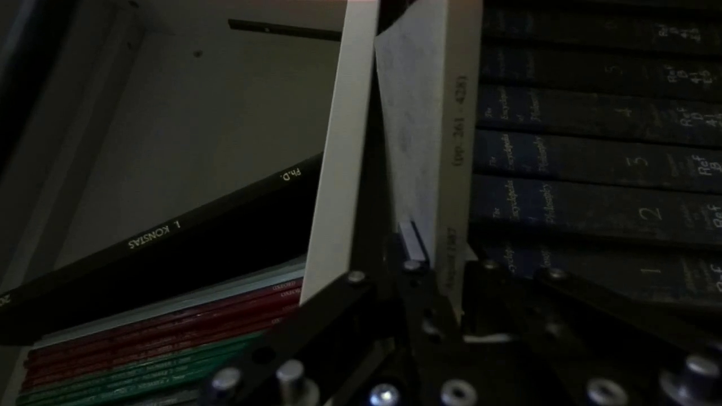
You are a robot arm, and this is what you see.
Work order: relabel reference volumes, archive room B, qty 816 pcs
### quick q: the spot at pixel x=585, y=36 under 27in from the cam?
Yep.

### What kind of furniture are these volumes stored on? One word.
Bookshelf

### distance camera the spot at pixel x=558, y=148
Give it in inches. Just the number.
13

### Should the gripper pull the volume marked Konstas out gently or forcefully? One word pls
Gently

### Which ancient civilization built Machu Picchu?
The Inca

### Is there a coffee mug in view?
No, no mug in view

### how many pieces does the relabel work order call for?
816 pcs

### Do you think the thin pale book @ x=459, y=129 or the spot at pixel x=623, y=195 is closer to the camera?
thin pale book @ x=459, y=129

